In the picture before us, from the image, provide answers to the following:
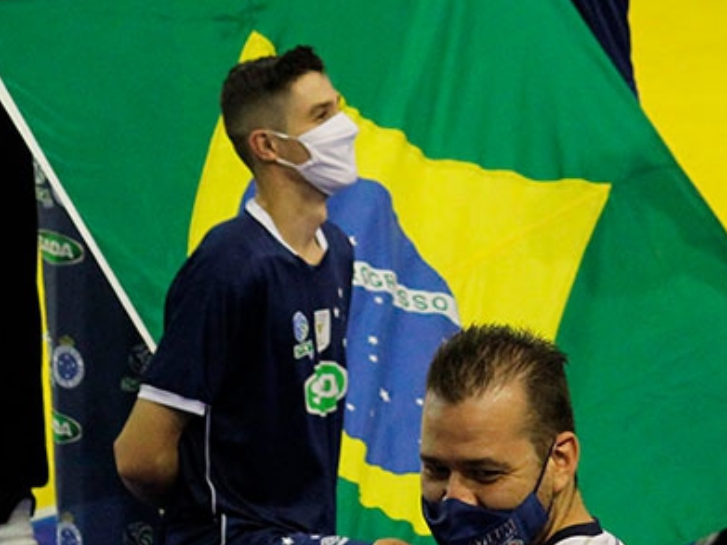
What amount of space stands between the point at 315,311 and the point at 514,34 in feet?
8.27

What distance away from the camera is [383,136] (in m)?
12.7

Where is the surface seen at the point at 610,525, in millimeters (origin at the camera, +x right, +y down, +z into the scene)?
(593, 606, 12421)

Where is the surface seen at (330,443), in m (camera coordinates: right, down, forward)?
(-0.07, 0.37, 11.16)

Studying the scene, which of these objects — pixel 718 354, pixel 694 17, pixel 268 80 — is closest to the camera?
pixel 268 80

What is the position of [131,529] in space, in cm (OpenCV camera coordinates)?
(-59, 65, 1309)

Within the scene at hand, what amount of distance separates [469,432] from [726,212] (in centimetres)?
1219

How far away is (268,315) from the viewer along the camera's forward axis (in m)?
10.7

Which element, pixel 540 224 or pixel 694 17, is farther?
pixel 694 17

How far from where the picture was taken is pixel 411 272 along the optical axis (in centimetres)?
1262

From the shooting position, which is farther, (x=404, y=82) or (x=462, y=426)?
(x=404, y=82)

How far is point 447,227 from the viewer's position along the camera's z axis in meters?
12.8

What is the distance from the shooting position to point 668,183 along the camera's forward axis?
13180 millimetres

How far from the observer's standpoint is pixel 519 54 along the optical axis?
522 inches

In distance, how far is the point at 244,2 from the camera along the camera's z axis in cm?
1248

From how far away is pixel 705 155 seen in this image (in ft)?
70.6

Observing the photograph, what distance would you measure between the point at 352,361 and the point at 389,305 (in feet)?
0.84

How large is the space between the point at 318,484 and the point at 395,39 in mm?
2158

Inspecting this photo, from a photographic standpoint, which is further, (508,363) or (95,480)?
(95,480)

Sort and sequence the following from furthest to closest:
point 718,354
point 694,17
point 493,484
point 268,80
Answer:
point 694,17 → point 718,354 → point 268,80 → point 493,484

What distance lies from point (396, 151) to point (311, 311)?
1927mm

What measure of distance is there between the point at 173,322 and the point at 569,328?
2369 millimetres

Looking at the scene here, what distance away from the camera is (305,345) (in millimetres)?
10846
